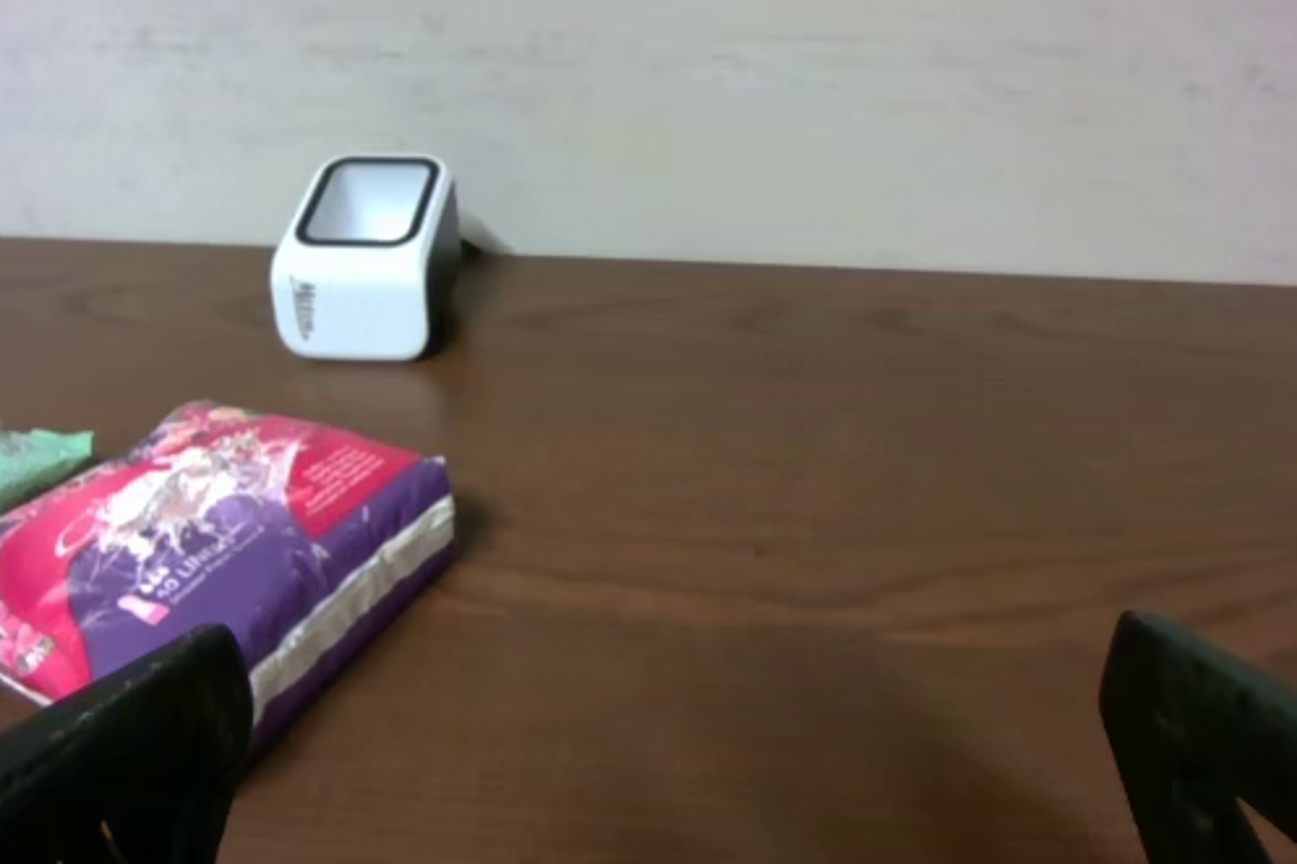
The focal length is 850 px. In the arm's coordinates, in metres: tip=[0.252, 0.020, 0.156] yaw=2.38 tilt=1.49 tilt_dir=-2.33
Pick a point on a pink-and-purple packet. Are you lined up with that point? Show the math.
Pink-and-purple packet: pixel (262, 525)
Spot straight below the gripper: below the picture
Gap right in the picture ≈ -0.132 m
Gap up in the picture ≈ 0.152 m
Picture right, in the arm's axes = (cos(yaw), sin(yaw)) = (cos(2.38), sin(2.38)) = (-0.724, 0.690)
Picture up, in the arm's axes = (-sin(yaw), cos(yaw)) = (-0.690, -0.724)
Move = gap right · picture right + gap up · picture up = -0.132 · (-0.724, 0.690) + 0.152 · (-0.690, -0.724) = (-0.009, -0.201) m
Goal = tip + move = (0.252, 0.020) + (-0.009, -0.201) = (0.243, -0.181) m
Distance to move = √((-0.009)² + (-0.201)²) = 0.201 m
Lined up (within 0.02 m)? 0.201 ≥ 0.02, so no
